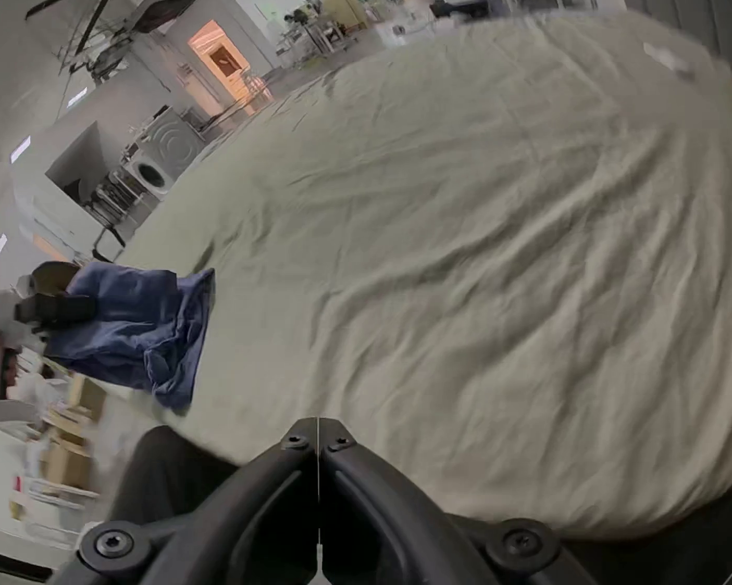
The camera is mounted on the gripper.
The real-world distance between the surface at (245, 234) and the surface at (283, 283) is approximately 15.1 centimetres.
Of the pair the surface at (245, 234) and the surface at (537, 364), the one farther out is the surface at (245, 234).
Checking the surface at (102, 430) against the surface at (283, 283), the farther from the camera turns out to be the surface at (102, 430).
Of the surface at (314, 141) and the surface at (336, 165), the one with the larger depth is the surface at (314, 141).
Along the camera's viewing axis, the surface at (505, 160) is 26.2 centimetres out.
